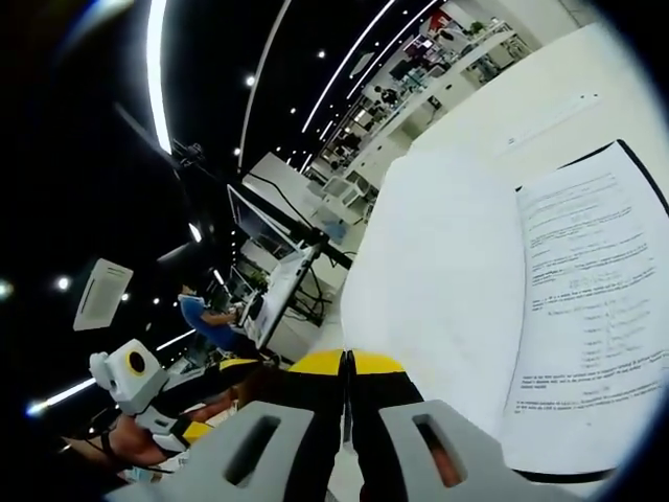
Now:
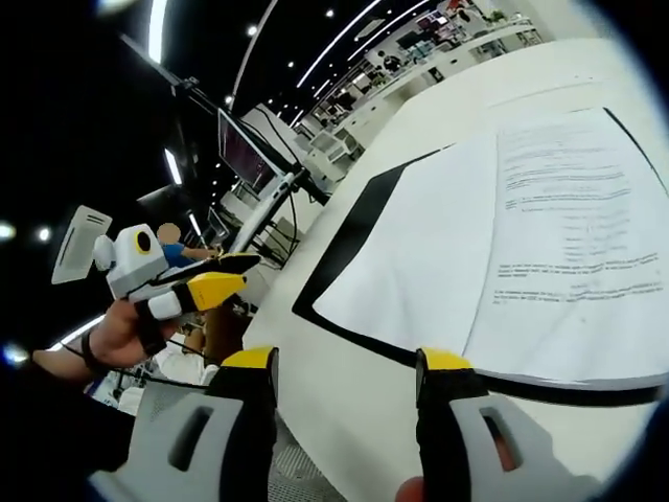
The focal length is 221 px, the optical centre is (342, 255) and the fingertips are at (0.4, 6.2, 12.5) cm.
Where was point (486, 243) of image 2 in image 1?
[513, 344]
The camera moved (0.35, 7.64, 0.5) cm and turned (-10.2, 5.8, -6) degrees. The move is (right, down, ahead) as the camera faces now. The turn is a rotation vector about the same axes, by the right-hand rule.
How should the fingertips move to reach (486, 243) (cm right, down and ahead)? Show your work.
In image 1: (513, 344)
Lens distortion: too large to triangulate
Estimated depth ≈ 15.0 cm
Right of the camera ≈ 11.5 cm
Down from the camera ≈ -1.0 cm
Offset = (right, down, depth) − fingertips = (11.5, -1.0, 15.0) − (0.4, 6.2, 12.5) = (11.1, -7.2, 2.5) cm
Between the fingers? no
